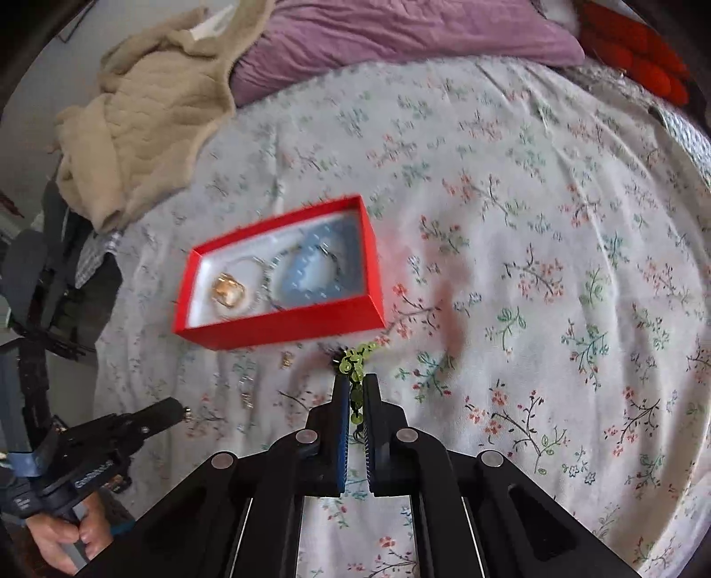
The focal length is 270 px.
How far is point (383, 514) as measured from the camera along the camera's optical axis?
15.8cm

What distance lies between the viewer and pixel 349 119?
0.292 metres

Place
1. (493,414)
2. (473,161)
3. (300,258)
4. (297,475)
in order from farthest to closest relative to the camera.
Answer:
(473,161), (300,258), (493,414), (297,475)

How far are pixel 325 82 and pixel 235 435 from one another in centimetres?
52.5

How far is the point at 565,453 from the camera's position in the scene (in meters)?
0.131

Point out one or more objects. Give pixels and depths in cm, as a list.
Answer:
- red box [285, 329]: 20.6 cm

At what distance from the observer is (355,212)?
21.2 centimetres

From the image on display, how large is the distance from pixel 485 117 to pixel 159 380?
1.692 ft

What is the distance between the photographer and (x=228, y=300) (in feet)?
0.745

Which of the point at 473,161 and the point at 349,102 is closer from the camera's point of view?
the point at 473,161

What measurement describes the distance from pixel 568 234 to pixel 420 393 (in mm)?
195

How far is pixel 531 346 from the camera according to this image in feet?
0.553

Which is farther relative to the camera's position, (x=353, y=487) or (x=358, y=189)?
(x=358, y=189)

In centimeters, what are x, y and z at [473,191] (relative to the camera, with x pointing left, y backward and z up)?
(-11.1, -22.6, 11.5)

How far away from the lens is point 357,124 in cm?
29.0

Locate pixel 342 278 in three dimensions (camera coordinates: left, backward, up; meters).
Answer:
(0.010, -0.195, 0.024)

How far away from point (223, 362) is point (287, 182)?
0.739 ft

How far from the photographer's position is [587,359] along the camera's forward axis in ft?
0.491
